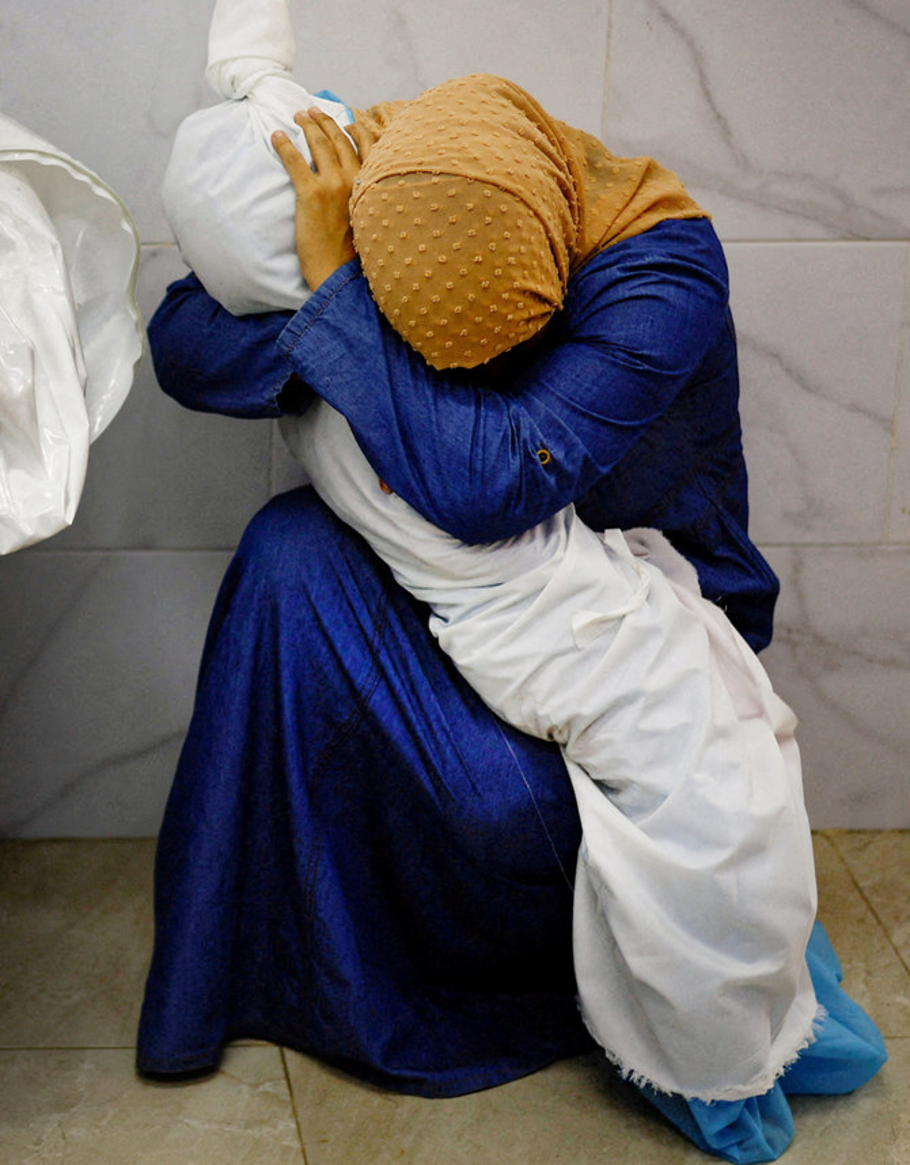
Planning a pinch grasp: is the woman at x=344, y=673 narrower than the 0.24 metres finger gap? (yes/no) -> No
